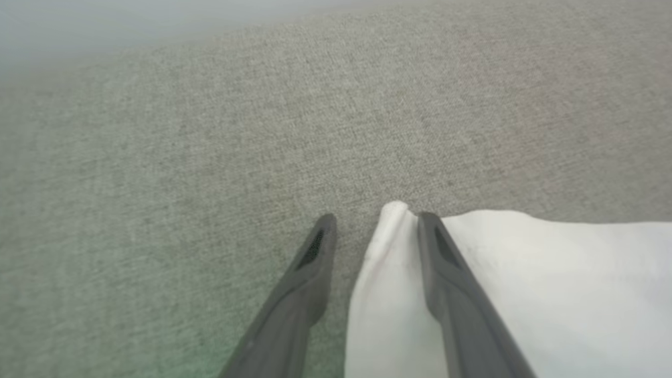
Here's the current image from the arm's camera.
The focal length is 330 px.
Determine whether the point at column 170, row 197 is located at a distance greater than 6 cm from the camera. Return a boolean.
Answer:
true
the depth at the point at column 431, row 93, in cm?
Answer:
Around 12.0 cm.
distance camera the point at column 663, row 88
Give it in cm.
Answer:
12.9 cm or so.
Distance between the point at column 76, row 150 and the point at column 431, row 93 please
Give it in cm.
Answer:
About 12.0 cm, straight-line.
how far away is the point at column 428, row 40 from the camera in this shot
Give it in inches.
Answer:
Estimated at 5.5 in.
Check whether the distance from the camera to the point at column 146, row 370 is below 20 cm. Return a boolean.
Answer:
true
